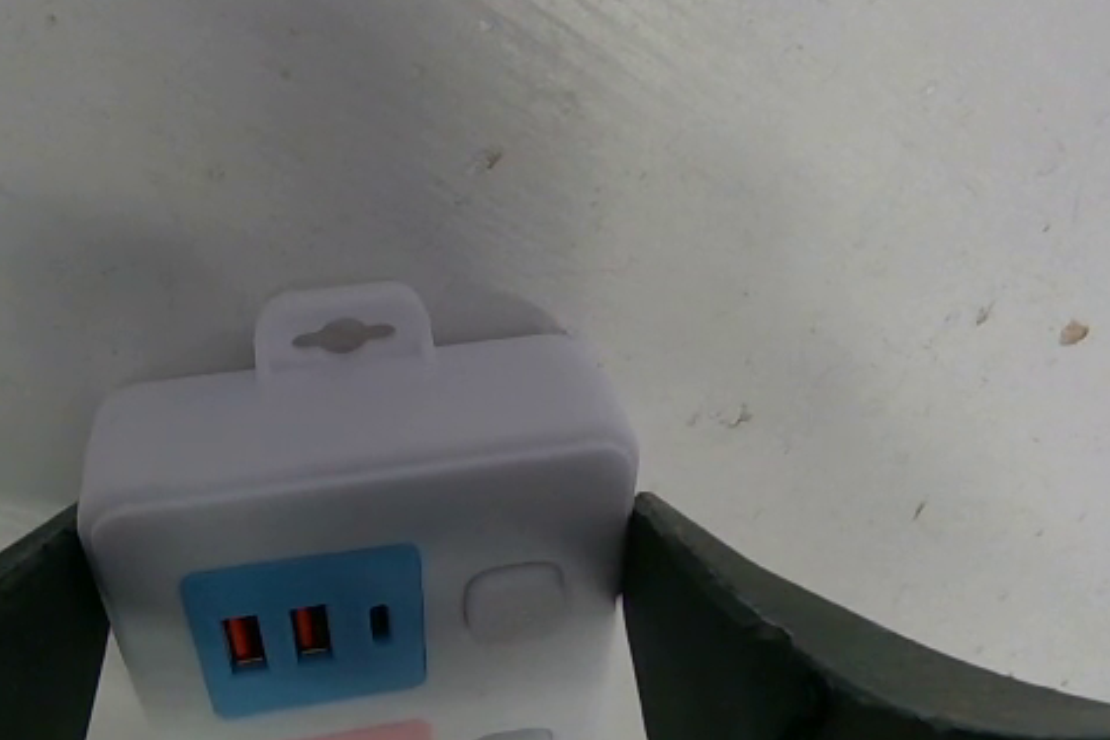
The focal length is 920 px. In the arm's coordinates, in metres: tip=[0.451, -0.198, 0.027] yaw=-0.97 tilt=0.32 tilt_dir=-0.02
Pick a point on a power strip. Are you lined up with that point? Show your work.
Power strip: pixel (354, 542)
Where the gripper would land: (374, 507)
Gap right in the picture ≈ -0.005 m
Gap up in the picture ≈ 0.013 m (measured parallel to the ground, though from here the point appears below the landing spot)
Picture right, in the arm's axes = (cos(yaw), sin(yaw)) = (cos(-0.97), sin(-0.97)) = (0.565, -0.825)
Picture up, in the arm's axes = (-sin(yaw), cos(yaw)) = (0.825, 0.565)
Move = gap right * picture right + gap up * picture up = -0.005 * (0.565, -0.825) + 0.013 * (0.825, 0.565) = (0.008, 0.011) m
Goal = tip + move = (0.451, -0.198) + (0.008, 0.011) = (0.459, -0.187) m
Length of the move = sqrt(0.008^2 + 0.011^2) = 0.014 m
Lined up (within 0.02 m)? 0.014 < 0.02, so yes
